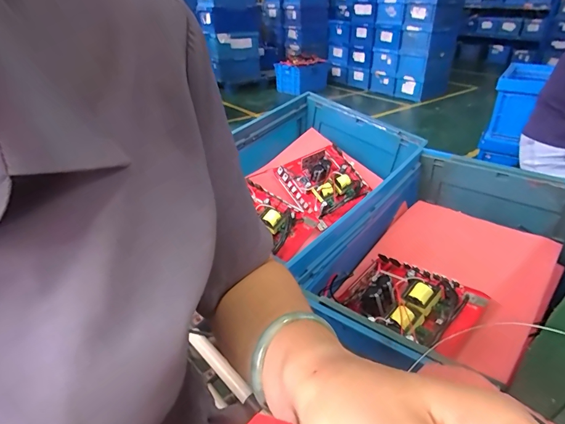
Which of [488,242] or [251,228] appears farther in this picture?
[488,242]

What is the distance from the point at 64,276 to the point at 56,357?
3.0 centimetres

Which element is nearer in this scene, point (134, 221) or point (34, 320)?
point (34, 320)

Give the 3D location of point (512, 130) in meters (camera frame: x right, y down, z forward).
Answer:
(0.862, -0.305, 1.259)

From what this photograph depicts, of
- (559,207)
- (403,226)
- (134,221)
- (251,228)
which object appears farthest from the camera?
(403,226)

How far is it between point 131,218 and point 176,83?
0.076 meters

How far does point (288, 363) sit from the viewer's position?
172 mm

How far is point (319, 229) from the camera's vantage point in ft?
2.555

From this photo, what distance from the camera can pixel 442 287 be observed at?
1.595 ft

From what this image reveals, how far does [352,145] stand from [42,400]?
0.897 metres

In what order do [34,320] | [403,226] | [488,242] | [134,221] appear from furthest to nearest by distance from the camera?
1. [403,226]
2. [488,242]
3. [134,221]
4. [34,320]

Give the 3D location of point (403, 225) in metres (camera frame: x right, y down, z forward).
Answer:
(0.301, 0.033, 0.857)

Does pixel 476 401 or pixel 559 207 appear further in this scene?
pixel 559 207

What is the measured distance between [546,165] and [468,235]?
1.421ft

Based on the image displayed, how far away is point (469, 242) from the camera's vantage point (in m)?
0.750

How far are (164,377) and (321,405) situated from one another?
0.079 meters

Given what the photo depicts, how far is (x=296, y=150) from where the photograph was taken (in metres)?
0.973

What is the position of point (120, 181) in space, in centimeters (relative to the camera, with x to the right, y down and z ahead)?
(-7.0, -1.3, 16.1)

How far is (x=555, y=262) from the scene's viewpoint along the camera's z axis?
0.629 metres

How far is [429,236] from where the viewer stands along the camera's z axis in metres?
0.818

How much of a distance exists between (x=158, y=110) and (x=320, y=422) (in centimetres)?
15.8

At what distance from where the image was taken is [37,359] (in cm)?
13.9

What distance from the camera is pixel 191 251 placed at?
0.612 feet
